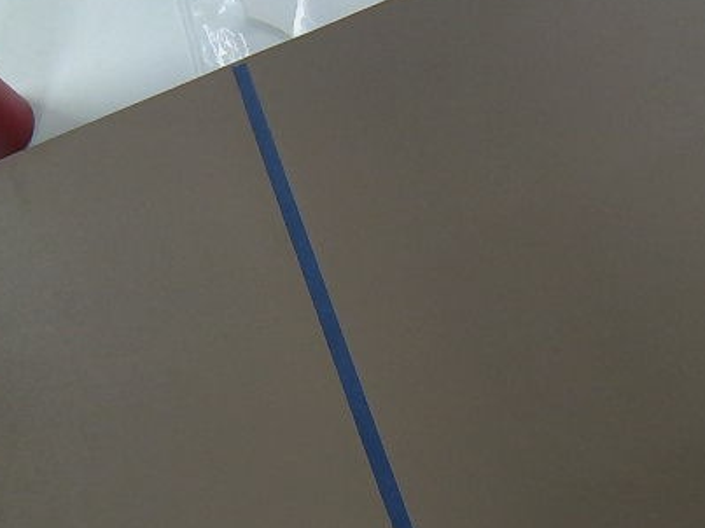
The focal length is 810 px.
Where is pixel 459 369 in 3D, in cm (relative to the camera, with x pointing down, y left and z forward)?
(5.8, -5.9, 44.1)

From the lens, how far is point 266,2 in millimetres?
664

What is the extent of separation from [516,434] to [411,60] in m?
0.24

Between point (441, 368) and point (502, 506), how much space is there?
81 mm

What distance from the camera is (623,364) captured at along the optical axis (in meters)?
0.42

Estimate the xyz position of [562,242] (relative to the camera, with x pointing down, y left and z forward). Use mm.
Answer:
(-13, -118, 452)

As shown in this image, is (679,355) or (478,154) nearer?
(679,355)

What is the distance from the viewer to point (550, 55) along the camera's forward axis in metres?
0.49

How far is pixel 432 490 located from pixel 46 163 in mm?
318

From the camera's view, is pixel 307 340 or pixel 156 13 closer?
pixel 307 340

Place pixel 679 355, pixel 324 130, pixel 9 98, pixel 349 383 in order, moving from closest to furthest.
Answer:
1. pixel 679 355
2. pixel 349 383
3. pixel 324 130
4. pixel 9 98

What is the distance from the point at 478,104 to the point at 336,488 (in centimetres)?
23.9

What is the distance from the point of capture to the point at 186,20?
0.67 metres

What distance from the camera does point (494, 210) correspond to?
466 millimetres

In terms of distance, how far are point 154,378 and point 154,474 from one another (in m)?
0.06

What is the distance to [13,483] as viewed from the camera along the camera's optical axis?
47.4cm

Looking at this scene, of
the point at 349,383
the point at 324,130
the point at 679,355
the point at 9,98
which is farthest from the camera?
the point at 9,98

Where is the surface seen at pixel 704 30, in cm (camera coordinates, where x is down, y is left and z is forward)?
(-13.8, -20.7, 47.4)

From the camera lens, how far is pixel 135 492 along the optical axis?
45.8 cm

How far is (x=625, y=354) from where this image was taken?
1.394 feet

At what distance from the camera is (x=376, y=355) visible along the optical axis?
0.45m

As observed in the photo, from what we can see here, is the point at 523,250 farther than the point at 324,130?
No

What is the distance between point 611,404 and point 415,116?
0.21 m
